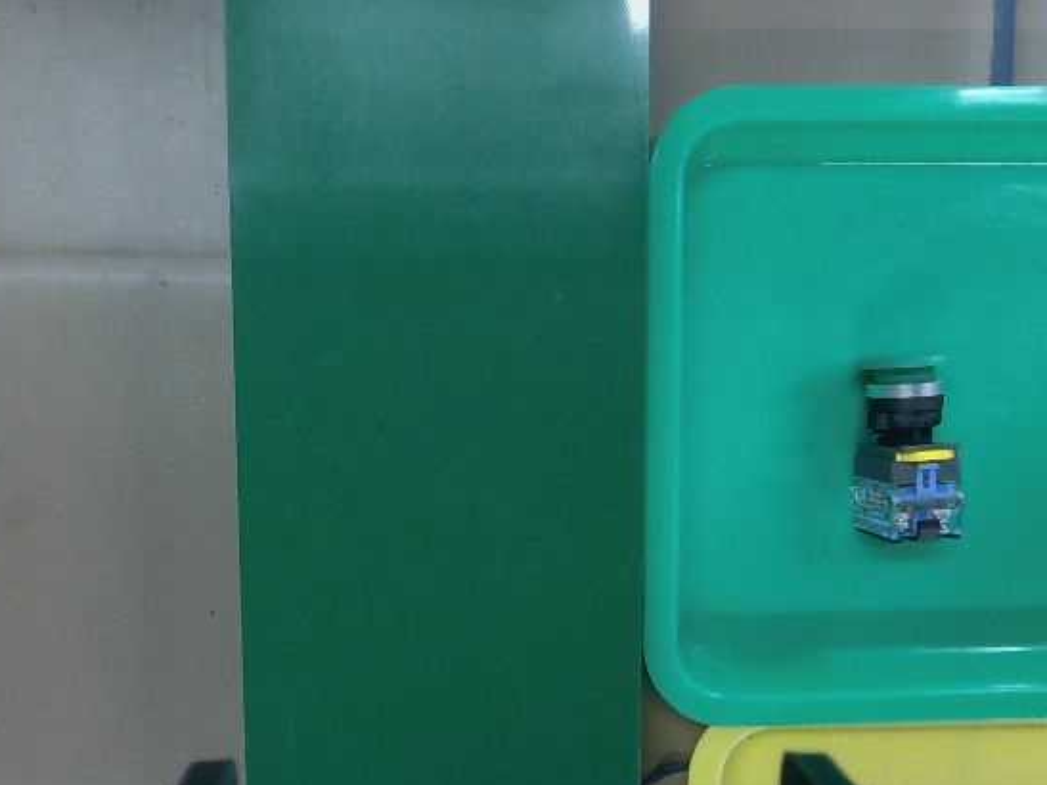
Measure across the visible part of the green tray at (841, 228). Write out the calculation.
Physical span ≈ 26.1 cm
Edges: (846, 89), (846, 720)
Span in the image = 720 - 89 = 631 px
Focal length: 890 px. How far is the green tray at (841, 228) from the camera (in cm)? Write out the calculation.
Distance = focal length · physical span / span in the image = 890 · 26.1 / 631 = 36.8 cm
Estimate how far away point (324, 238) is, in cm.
31.2
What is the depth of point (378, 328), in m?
0.316
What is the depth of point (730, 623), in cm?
40.0
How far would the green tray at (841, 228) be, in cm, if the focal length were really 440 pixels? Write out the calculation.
Distance = focal length · physical span / span in the image = 440 · 26.1 / 631 = 18.2 cm
